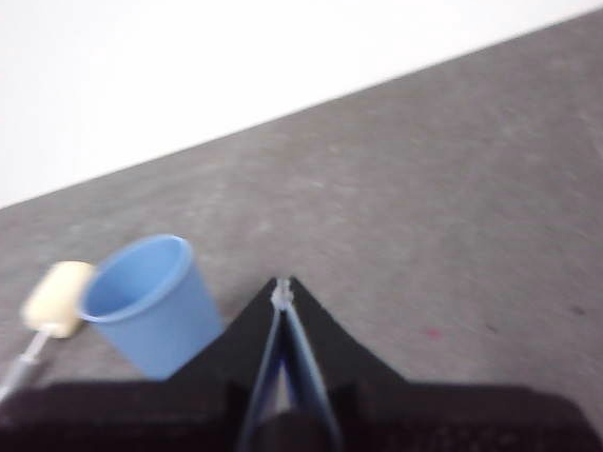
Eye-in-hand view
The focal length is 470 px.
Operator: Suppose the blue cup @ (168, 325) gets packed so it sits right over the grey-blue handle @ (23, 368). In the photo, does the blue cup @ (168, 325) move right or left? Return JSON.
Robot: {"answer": "left"}
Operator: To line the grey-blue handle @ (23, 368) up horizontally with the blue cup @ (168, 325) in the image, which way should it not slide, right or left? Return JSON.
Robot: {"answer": "left"}
